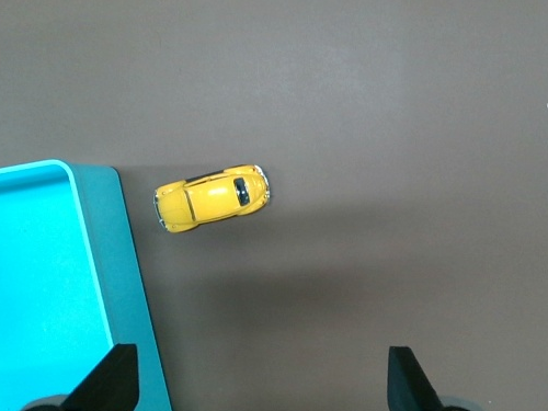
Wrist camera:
[request] How far from the camera would you say point [194, 43] is in inches? Number only.
[reply] 15.8
[request] At which pixel can you see the car, and how far away, in inches?
[reply] [212, 198], 15.5 inches
[request] What's the depth of point [215, 332] in this frame in inches? Number only.
[reply] 17.5
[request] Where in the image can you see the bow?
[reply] not in this picture
